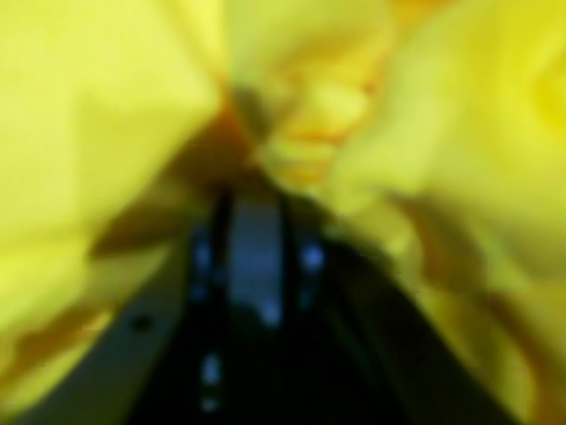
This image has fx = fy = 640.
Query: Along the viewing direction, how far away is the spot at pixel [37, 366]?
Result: Somewhere near 0.107 metres.
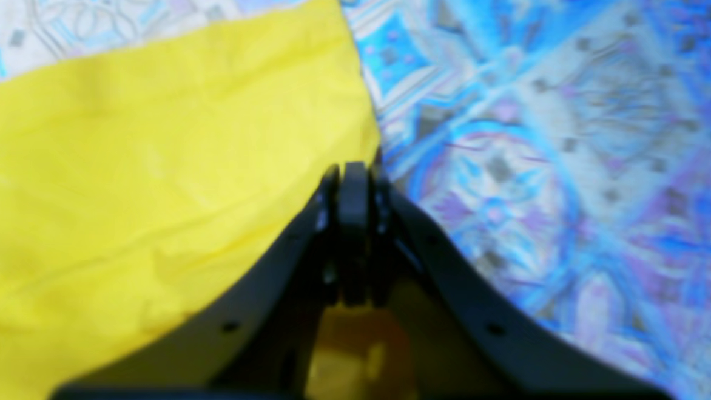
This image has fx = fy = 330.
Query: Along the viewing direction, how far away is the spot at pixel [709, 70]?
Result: Somewhere near 0.183 metres.
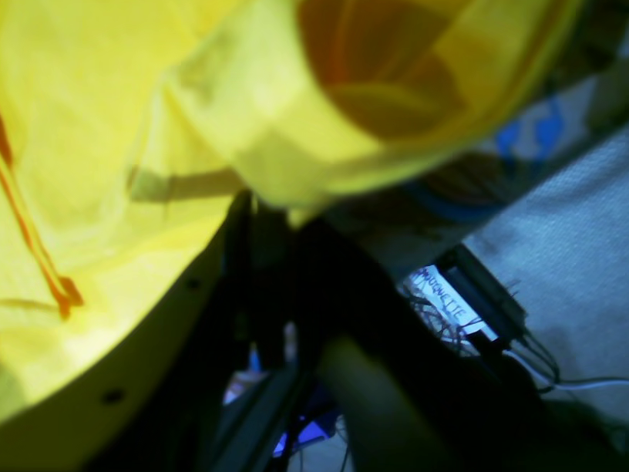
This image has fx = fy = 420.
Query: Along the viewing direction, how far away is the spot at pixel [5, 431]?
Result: Somewhere near 0.047 metres.
